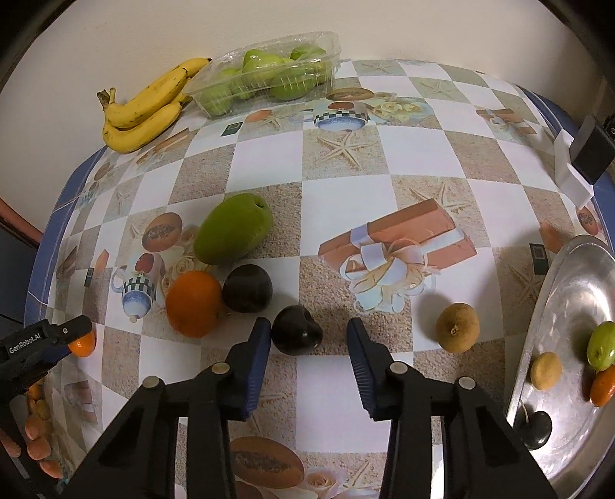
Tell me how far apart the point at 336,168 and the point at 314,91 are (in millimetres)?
132

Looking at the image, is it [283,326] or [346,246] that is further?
[346,246]

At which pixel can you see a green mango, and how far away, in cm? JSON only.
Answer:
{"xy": [231, 228], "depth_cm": 13.1}

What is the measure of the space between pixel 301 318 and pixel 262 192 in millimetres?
106

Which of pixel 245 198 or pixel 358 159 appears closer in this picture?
pixel 245 198

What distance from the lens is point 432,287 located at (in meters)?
0.13

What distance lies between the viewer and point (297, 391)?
12.0 cm

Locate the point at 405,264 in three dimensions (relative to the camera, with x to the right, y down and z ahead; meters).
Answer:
(0.060, 0.000, 0.134)

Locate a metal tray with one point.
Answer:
(565, 292)

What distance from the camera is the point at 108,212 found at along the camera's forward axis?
0.22 m

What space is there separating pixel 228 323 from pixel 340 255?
83mm

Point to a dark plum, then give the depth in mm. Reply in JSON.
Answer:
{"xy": [297, 335], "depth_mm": 113}

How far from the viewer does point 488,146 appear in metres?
0.15

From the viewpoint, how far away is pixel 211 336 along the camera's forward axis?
5.55 inches

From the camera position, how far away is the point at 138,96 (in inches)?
8.93

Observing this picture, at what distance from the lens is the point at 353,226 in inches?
5.87

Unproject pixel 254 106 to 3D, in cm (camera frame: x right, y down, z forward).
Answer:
(-6.2, -18.6, 22.9)

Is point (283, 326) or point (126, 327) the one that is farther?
point (126, 327)

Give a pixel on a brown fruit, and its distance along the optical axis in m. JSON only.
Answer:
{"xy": [457, 327], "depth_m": 0.096}

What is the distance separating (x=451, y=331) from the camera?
97mm

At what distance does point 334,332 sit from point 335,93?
0.806 feet
